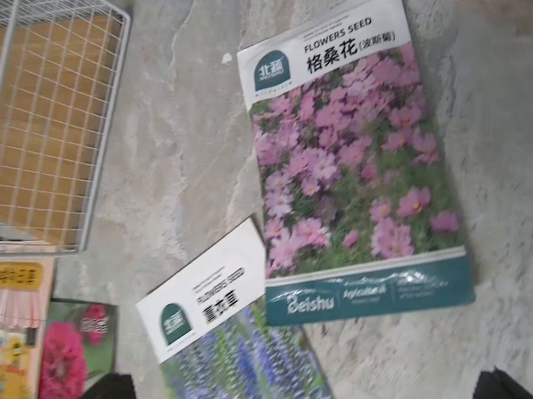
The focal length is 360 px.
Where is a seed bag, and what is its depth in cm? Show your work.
Position in the image: (360, 212)
Edge pixels: (333, 9), (370, 314)
Span in the image = sqrt((370 - 333)**2 + (314 - 9)**2) = 307 px
True span ~ 16.5 cm
Distance = focal length * true span / span in the image = 360 * 16.5 / 307 = 19.3 cm
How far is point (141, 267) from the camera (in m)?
0.273
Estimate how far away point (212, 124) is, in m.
0.254
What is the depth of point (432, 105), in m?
0.190
